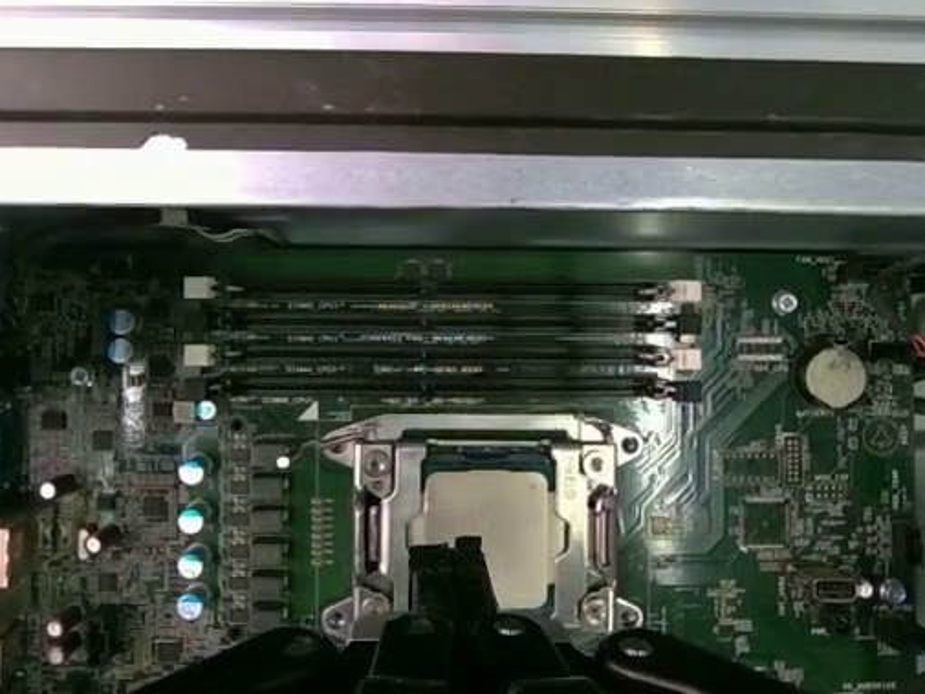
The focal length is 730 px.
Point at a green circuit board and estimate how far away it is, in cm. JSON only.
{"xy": [757, 486], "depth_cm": 23.6}
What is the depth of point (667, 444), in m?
0.23
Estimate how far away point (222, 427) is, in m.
0.23
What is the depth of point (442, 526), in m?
0.22
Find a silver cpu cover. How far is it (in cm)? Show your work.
Location: (524, 484)
Opposite edges: (356, 526), (616, 526)
Size in pixels = 616 - 356 = 260 px
Physical size ≈ 8.2 cm
Distance = focal length × physical size / size in pixels = 730 × 8.2 / 260 = 23.0 cm
